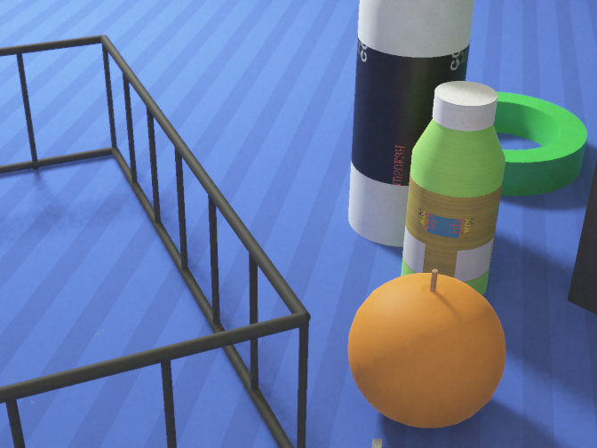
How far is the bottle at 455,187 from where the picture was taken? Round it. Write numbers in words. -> eighteen inches
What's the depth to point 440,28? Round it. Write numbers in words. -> eighteen inches
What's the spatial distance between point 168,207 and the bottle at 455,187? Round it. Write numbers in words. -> eight inches
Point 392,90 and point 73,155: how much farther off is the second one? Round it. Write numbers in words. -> five inches
